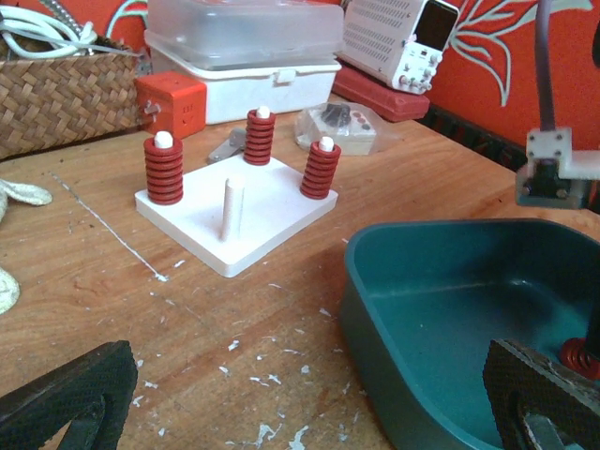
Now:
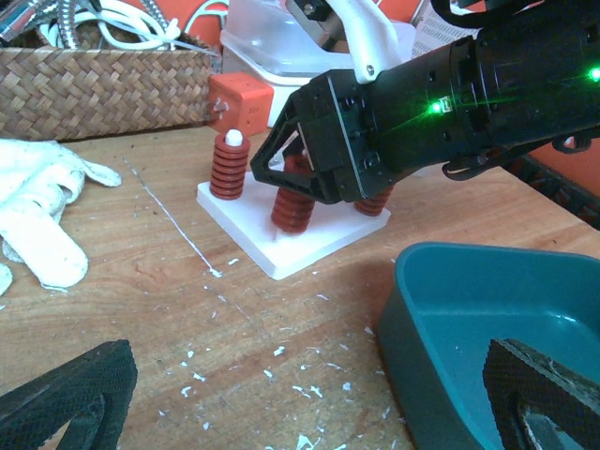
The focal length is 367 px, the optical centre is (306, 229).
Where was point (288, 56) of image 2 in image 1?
[215, 49]
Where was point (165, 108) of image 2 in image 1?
[91, 116]
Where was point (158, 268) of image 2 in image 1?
[99, 281]
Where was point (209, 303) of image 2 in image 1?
[157, 308]
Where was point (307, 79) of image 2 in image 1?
[239, 71]
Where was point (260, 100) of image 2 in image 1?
[192, 98]
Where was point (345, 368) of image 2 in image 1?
[302, 352]
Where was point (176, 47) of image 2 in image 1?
[95, 51]
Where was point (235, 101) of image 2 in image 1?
[167, 102]
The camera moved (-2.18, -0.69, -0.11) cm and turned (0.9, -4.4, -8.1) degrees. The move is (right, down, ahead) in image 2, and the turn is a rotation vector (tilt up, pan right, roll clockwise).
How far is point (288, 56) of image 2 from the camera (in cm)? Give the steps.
Match in image 1: (215, 49)
Lens distortion: small
Corrected for the turn = (215, 49) rotated by (-0.9, 4.4, 8.1) degrees = (270, 50)
Parallax in x = 270 - 288 = -18 px
Pixels from centre = 270 - 306 = -36 px
Depth = (focal length * move right - pixels from centre * move ahead) / parallax = (367 * (-2.18) - (-36) * (-0.11)) / (-18) = (-800.06 - 3.96) / (-18) = -804.02 / (-18) = 44.7 cm
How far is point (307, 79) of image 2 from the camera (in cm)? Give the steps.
Match in image 1: (239, 71)
Lens distortion: small
Corrected for the turn = (239, 71) rotated by (-0.9, 4.4, 8.1) degrees = (290, 73)
Parallax in x = 290 - 307 = -17 px
Pixels from centre = 290 - 306 = -16 px
Depth = (focal length * move right - pixels from centre * move ahead) / parallax = (367 * (-2.18) - (-16) * (-0.11)) / (-17) = (-800.06 - 1.76) / (-17) = -801.82 / (-17) = 47.2 cm
